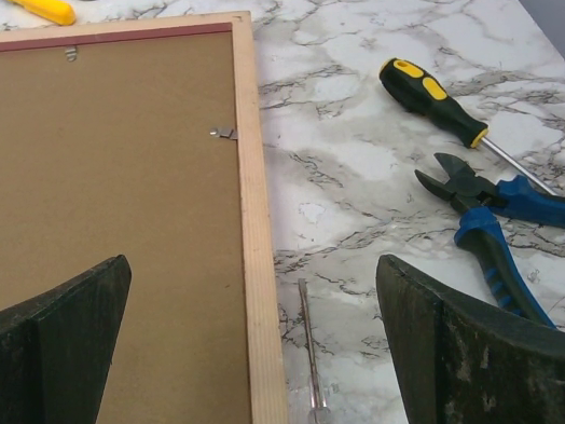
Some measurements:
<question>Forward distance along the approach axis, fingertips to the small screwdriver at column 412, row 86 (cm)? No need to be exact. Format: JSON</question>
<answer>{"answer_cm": 16}</answer>
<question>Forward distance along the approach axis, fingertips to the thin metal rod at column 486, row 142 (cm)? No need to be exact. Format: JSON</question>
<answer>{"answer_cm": 12}</answer>
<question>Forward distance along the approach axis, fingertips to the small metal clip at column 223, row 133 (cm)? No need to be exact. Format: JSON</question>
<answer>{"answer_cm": 14}</answer>
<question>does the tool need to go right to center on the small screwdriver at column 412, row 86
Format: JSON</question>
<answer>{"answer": true}</answer>
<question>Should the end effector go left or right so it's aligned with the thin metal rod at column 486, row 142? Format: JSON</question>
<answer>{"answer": "right"}</answer>
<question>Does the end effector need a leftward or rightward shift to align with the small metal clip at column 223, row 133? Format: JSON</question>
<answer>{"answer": "left"}</answer>
